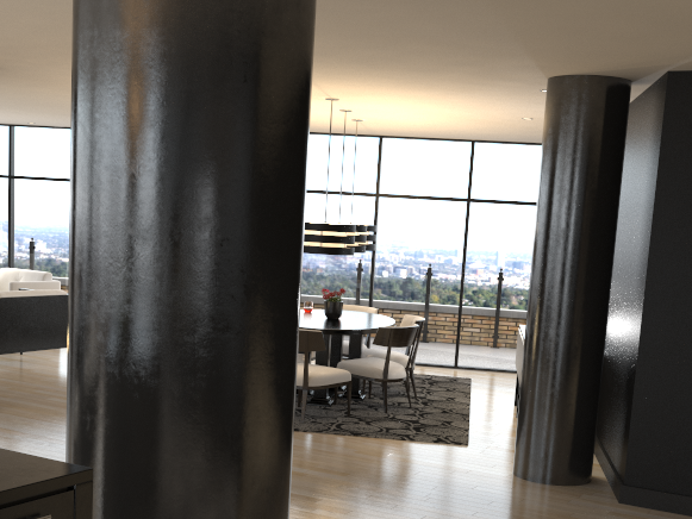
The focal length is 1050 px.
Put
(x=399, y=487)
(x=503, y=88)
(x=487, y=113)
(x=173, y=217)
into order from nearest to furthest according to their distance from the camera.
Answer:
(x=173, y=217)
(x=399, y=487)
(x=503, y=88)
(x=487, y=113)

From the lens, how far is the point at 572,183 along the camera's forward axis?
7062mm

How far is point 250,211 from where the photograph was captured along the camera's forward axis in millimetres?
3874

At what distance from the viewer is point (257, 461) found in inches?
156

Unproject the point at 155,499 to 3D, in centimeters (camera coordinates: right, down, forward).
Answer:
(-71, 88, 381)

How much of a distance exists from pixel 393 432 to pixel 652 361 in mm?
2555

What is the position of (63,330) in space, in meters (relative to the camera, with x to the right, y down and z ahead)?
(-3.04, 0.76, 11.31)

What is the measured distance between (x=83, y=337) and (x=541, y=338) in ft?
13.2

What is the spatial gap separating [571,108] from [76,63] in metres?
4.02

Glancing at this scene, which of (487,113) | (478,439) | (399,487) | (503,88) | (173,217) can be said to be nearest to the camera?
(173,217)

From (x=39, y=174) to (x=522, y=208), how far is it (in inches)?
263

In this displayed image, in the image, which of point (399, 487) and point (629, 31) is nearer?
point (629, 31)

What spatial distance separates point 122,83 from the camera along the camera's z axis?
3769 mm

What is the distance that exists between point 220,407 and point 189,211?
724 millimetres

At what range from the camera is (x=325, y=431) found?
8424 millimetres

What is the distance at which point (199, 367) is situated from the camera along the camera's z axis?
3822 millimetres

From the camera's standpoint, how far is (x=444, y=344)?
42.3 feet

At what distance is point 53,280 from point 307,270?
326 cm

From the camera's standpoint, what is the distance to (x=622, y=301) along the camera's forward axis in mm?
7662

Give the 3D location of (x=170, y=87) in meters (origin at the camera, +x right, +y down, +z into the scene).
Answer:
(-0.61, -0.59, 3.76)

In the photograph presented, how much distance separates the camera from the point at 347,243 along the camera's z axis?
9.16 metres

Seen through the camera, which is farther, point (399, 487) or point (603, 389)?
point (603, 389)

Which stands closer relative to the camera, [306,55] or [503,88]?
[306,55]
